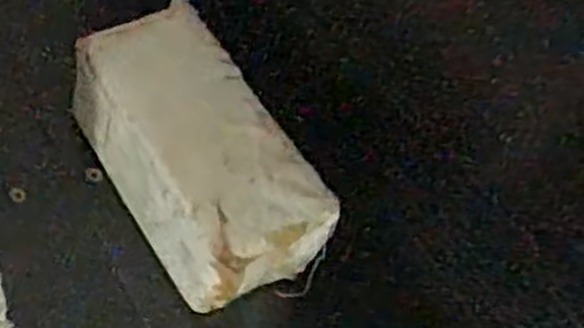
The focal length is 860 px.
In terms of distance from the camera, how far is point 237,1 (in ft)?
2.44

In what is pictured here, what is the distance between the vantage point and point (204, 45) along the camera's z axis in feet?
2.13

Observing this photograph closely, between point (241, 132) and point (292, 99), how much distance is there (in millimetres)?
150

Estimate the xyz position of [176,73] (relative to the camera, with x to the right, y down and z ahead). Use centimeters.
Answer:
(-8.4, -6.7, 62.7)

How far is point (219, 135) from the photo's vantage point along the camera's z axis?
59.6cm

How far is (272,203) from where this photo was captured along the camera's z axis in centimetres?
56.8

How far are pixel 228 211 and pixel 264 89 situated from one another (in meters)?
0.22

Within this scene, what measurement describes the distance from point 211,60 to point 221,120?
0.06 m

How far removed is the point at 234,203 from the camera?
22.15 inches

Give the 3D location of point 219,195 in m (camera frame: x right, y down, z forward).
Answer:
(-0.048, 0.020, 0.566)

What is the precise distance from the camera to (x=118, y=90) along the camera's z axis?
606mm

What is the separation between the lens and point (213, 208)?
1.835 feet

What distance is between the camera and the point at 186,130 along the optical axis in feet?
1.96

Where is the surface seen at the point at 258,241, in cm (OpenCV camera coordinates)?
(-2.2, 5.0, 55.8)

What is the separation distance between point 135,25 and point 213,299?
8.45 inches

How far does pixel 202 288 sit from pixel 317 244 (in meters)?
0.08

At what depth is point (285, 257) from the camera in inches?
23.14
